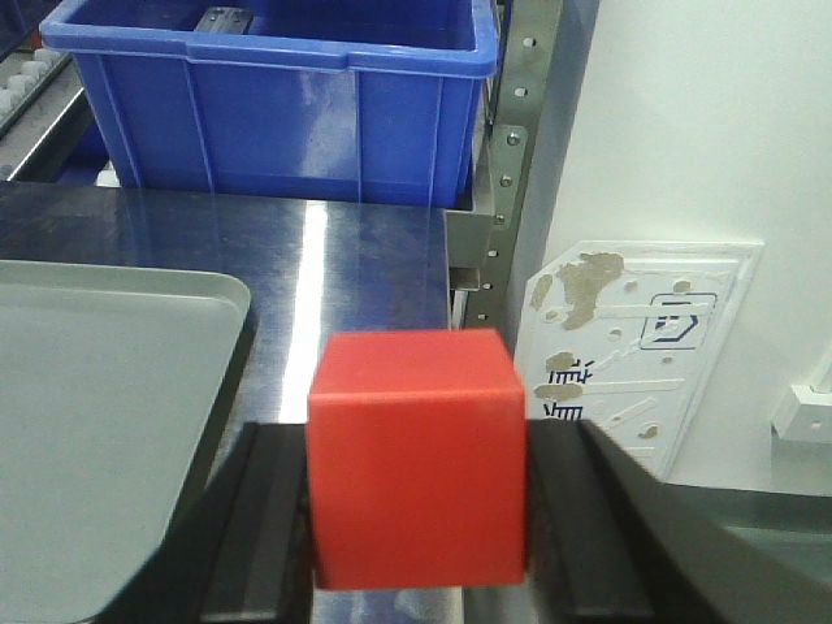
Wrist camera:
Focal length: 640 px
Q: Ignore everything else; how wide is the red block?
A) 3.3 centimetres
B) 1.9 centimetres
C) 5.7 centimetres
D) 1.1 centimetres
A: A
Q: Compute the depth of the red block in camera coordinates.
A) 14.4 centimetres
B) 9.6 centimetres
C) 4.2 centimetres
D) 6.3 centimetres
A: B
